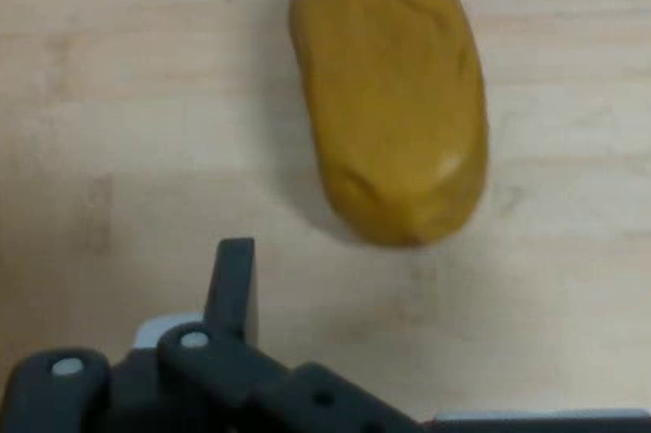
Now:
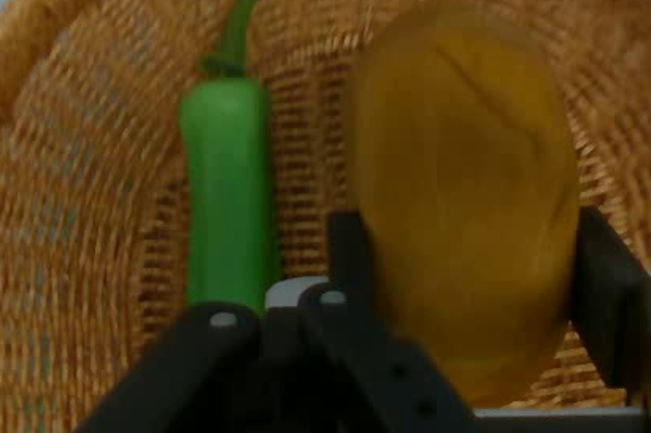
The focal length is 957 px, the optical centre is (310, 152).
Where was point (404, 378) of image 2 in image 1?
on the gripper
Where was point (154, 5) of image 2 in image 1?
out of view
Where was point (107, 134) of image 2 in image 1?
out of view
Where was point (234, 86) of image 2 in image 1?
out of view
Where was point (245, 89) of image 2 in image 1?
out of view
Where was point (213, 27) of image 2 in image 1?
out of view
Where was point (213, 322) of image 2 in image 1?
on the gripper
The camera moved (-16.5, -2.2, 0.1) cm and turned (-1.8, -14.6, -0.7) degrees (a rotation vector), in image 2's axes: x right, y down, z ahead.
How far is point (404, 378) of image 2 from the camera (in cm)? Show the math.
Same point in image 1: it moves with the camera, so can't triangulate
Estimated depth ≈ 11.6 cm
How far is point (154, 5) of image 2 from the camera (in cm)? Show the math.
Same point in image 1: out of view, so can't triangulate
Estimated depth ≈ 33.9 cm
